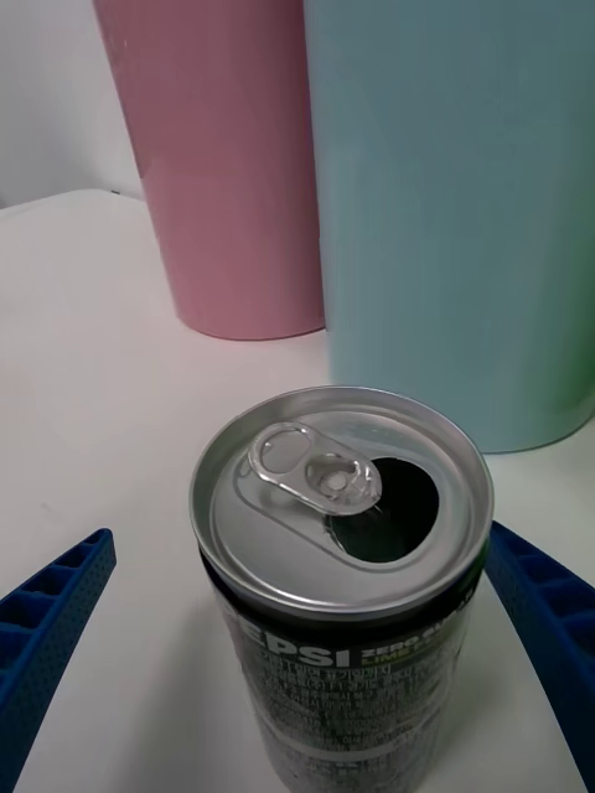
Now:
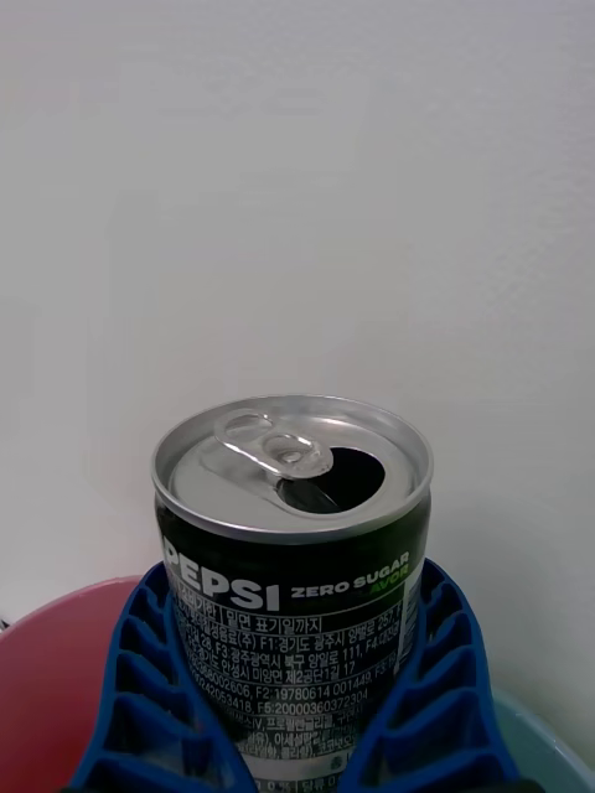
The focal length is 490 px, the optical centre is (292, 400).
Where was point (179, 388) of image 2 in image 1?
out of view
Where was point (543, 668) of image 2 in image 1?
out of view
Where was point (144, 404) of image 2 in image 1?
out of view
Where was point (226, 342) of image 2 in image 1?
out of view
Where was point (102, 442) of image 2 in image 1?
out of view
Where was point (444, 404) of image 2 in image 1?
out of view
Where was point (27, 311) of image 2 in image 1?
out of view
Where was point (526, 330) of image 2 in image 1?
out of view
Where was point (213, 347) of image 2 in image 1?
out of view
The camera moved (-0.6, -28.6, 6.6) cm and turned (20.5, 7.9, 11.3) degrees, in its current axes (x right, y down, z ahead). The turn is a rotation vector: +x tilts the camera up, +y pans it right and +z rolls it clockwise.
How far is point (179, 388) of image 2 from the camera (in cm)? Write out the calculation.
Match in image 1: out of view, so can't triangulate
Depth by eye ≈ 25.8 cm
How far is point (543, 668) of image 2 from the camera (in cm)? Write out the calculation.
Match in image 1: out of view, so can't triangulate
Depth by eye ≈ 20.1 cm
